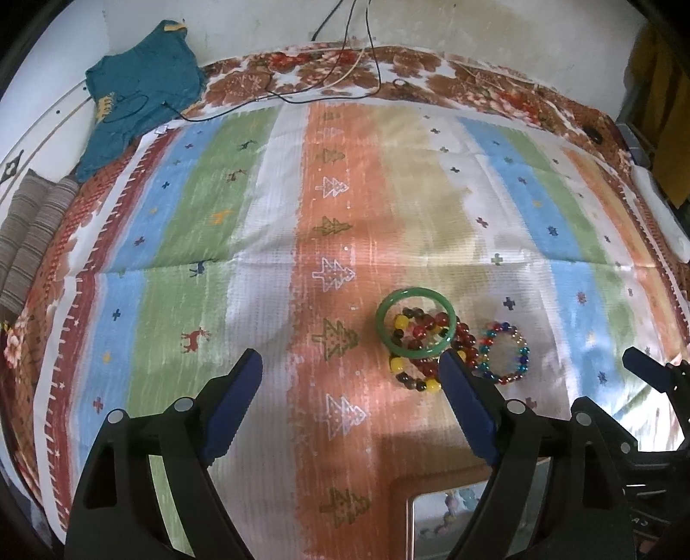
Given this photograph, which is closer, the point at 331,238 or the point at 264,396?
the point at 264,396

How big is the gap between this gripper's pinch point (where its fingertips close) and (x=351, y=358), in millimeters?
99

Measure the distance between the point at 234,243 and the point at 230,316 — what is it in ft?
0.291

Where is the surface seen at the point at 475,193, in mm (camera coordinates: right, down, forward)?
(182, -132, 337)

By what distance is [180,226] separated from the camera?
0.953ft

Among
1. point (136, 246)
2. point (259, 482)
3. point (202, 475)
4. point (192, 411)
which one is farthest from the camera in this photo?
point (136, 246)

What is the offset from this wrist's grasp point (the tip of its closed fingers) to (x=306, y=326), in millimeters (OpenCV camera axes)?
(-39, 3, 106)

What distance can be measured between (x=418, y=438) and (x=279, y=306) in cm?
17.5

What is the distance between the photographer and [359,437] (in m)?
0.190

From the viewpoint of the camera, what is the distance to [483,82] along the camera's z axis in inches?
21.58

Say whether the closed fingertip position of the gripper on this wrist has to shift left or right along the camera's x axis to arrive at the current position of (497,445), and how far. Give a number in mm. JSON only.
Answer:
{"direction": "right", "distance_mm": 43}

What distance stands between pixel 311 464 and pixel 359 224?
0.821 feet

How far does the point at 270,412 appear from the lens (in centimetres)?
19.3

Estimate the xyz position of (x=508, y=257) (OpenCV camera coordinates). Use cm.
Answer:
(19.3, -3.2, 28.0)

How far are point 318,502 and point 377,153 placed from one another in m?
0.435

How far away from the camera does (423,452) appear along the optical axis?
18.8 cm

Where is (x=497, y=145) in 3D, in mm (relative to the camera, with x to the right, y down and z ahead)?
(298, -281, 423)

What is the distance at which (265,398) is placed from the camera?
7.83 inches

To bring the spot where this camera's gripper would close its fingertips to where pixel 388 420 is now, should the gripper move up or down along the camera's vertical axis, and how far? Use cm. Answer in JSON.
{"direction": "down", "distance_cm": 8.0}

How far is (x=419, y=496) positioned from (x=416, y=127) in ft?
1.704

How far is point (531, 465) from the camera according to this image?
44 millimetres

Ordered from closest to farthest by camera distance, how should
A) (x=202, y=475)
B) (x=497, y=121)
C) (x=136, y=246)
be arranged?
(x=202, y=475) < (x=136, y=246) < (x=497, y=121)

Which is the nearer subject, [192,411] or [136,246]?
[192,411]

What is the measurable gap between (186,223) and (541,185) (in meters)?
0.580

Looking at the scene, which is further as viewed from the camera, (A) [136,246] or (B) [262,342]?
(A) [136,246]

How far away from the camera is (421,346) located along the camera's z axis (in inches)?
8.95

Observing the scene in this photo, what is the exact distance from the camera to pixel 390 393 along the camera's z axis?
21.2cm
